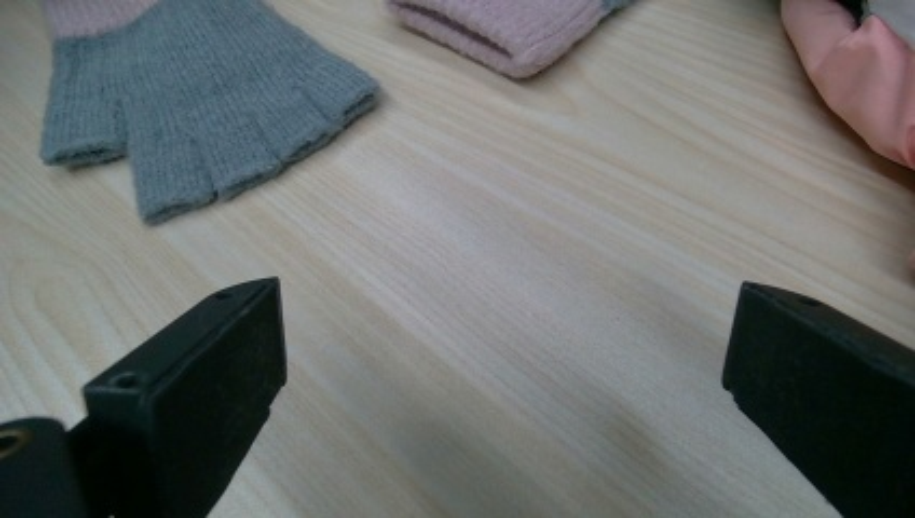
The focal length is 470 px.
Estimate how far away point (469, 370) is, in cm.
13.1
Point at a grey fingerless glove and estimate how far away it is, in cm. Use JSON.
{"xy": [206, 98], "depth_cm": 17.9}
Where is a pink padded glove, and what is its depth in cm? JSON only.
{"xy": [851, 74], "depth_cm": 15.3}
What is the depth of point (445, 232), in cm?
15.3
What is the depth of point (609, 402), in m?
0.12
